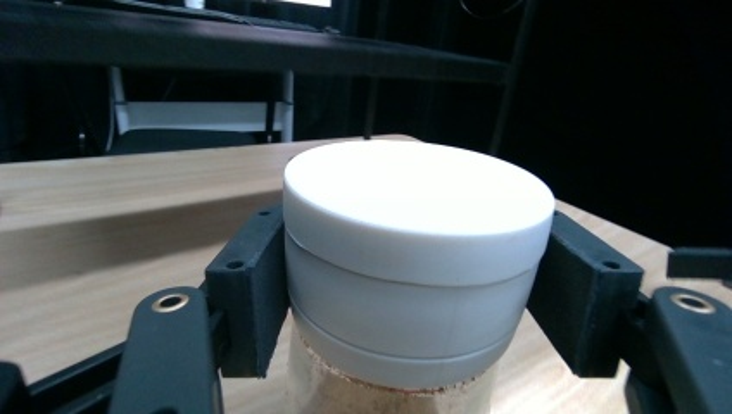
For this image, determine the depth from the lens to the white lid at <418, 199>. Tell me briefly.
About 7.2 centimetres.
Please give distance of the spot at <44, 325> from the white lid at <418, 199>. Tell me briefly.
That's roughly 27.5 centimetres.
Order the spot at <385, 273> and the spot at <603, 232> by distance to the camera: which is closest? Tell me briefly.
The spot at <385, 273> is closest.
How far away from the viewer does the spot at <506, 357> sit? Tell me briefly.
Maybe 25.7 centimetres.
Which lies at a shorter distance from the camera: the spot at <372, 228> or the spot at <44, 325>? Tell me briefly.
The spot at <372, 228> is closer to the camera.
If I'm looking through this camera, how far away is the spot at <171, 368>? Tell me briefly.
Roughly 5.2 centimetres.
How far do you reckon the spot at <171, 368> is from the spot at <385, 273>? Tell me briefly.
I get 3.5 centimetres.
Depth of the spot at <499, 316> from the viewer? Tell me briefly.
7.2 centimetres from the camera.
